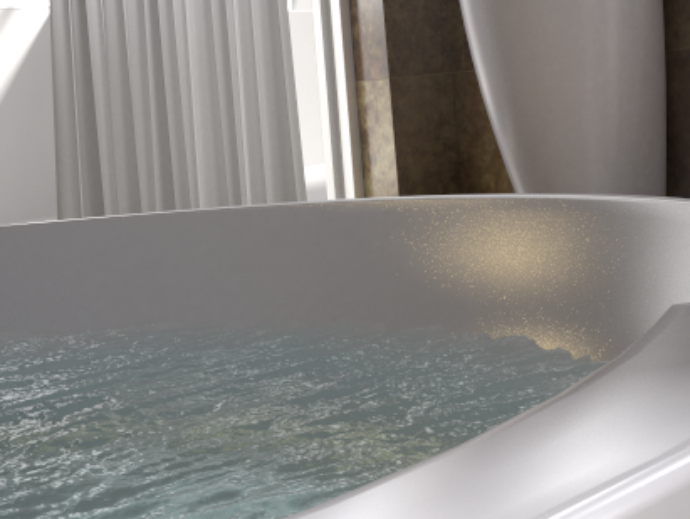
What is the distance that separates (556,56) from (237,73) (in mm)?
777

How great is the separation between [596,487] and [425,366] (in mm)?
913

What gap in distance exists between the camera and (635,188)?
3000 mm

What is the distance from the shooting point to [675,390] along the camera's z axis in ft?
1.92

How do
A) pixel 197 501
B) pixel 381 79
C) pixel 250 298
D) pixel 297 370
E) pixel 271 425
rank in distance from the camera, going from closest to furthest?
pixel 197 501, pixel 271 425, pixel 297 370, pixel 250 298, pixel 381 79

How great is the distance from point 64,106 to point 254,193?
487 millimetres

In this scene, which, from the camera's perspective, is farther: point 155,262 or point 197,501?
point 155,262

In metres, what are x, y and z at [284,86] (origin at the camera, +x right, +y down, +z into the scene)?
(-0.14, -0.38, 3.31)

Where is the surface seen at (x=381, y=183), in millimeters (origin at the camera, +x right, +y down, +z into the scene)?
(89, -184, 3648)

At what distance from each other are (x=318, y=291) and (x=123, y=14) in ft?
5.05

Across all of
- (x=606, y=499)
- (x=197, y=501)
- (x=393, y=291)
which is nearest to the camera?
(x=606, y=499)

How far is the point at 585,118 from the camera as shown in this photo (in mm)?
2890

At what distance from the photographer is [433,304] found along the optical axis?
1582 mm

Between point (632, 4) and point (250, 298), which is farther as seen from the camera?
point (632, 4)

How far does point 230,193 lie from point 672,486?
283 cm

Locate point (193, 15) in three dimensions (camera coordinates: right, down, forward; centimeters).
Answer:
(-33, -53, 321)

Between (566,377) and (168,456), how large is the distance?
1.10 ft

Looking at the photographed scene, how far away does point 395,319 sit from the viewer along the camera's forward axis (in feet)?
5.31

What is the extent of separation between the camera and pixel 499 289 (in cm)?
151

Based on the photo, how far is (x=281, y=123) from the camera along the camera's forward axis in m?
3.31

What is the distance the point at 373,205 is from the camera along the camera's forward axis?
1.72 meters

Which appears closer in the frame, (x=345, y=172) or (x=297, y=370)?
(x=297, y=370)

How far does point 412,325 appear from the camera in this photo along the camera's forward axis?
62.9 inches
